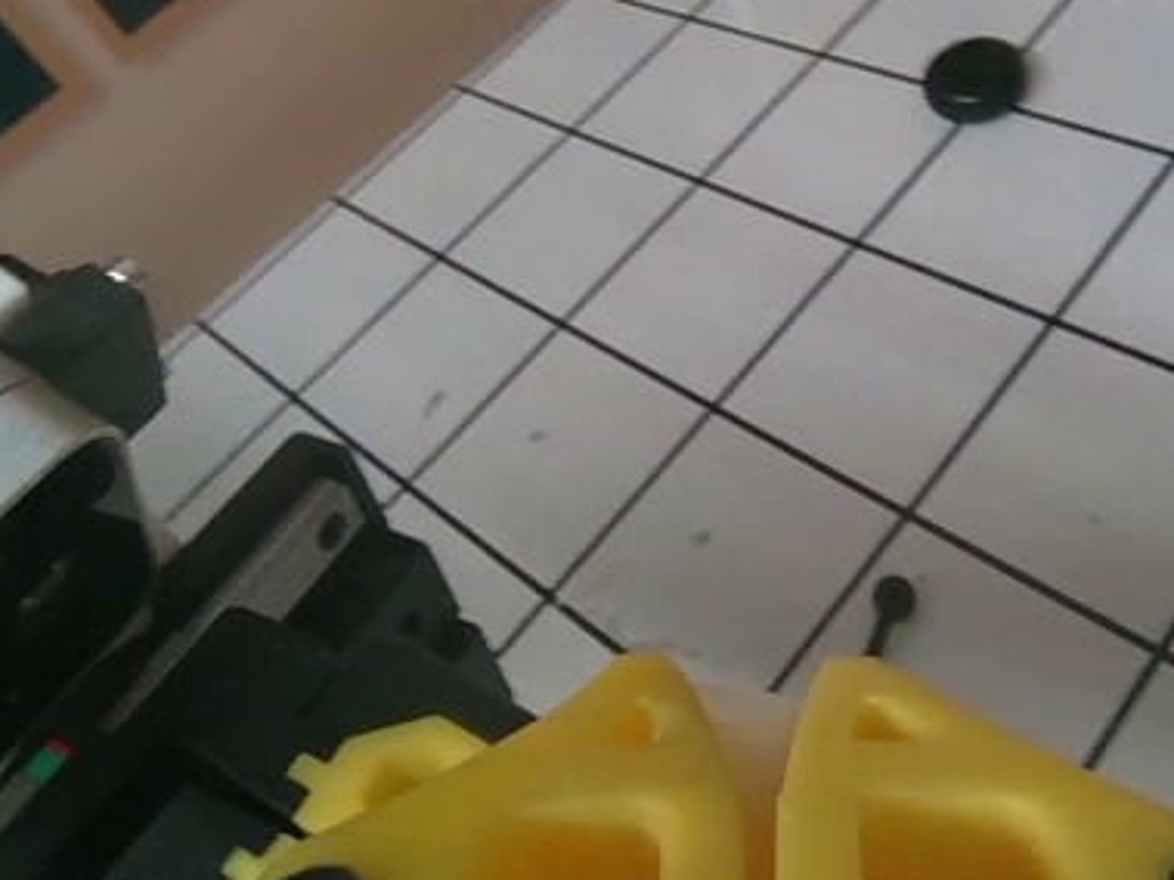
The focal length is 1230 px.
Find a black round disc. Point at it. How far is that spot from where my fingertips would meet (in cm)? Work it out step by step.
Where the fingertips would meet: pixel (760, 740), depth ≈ 9.3 cm
Black round disc: pixel (977, 75), depth ≈ 56.7 cm
Forward = object depth - fingertip depth = 56.7 - 9.3 = 47.4 cm
Right of the fingertips ≈ 11.1 cm
Down from the fingertips ≈ -13.3 cm
Straight-line distance = sqrt(forward^2 + right^2 + down^2) = sqrt(47.4^2 + 11.1^2 + (-13.3)^2) = 50.5 cm
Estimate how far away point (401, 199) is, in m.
0.672
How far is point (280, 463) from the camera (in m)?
0.186
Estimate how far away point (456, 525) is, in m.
0.508
